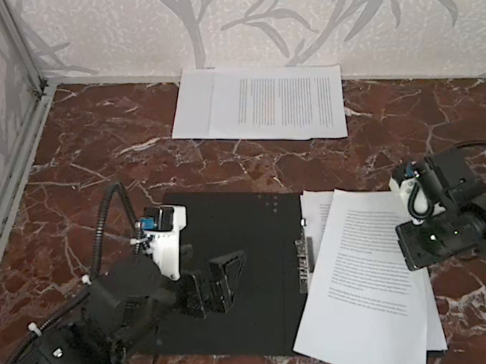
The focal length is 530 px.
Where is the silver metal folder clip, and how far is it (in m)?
(302, 246), 0.960 m
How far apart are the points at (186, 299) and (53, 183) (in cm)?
52.1
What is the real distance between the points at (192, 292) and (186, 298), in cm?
1.2
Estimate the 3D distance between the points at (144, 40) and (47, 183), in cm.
37.3
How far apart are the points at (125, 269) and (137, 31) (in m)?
0.716
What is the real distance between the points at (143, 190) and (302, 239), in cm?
33.2
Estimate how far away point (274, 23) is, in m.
1.159
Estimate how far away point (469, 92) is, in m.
1.226
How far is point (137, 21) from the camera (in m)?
1.151
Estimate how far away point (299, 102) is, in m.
1.197
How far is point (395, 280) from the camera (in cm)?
91.2
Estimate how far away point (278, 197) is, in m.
1.040
